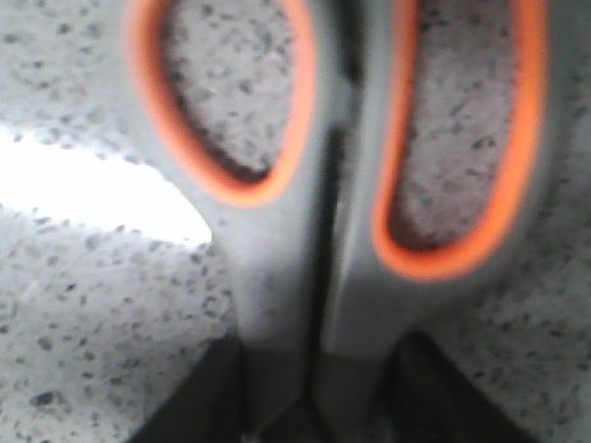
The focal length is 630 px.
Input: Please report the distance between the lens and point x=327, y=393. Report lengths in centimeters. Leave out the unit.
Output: 10.9
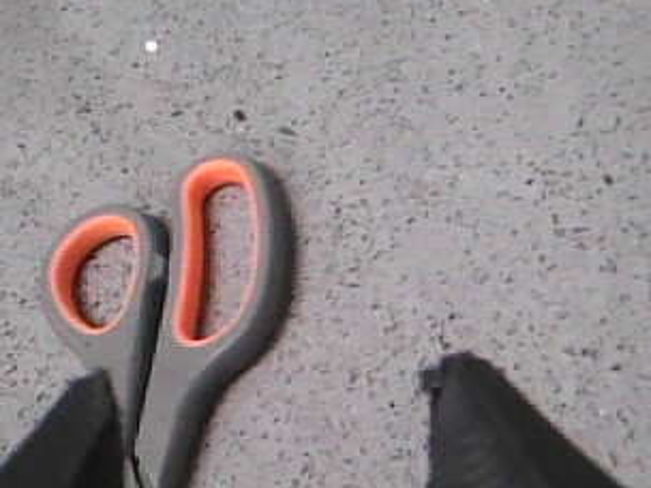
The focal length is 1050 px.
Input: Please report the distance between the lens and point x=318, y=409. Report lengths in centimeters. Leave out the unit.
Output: 26.2
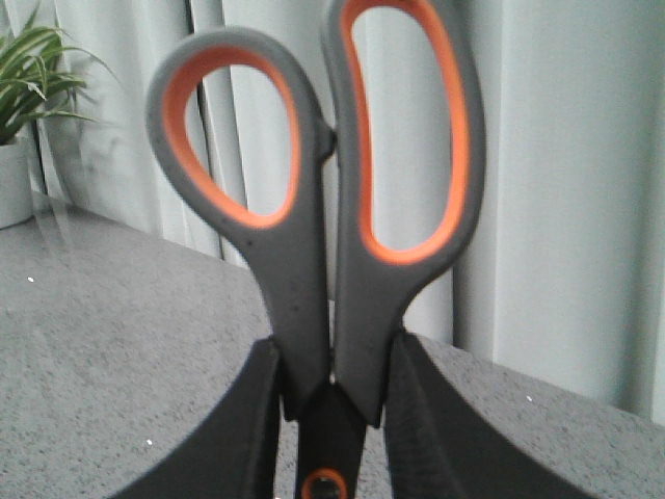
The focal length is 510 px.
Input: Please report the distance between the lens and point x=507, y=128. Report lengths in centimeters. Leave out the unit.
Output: 35.8
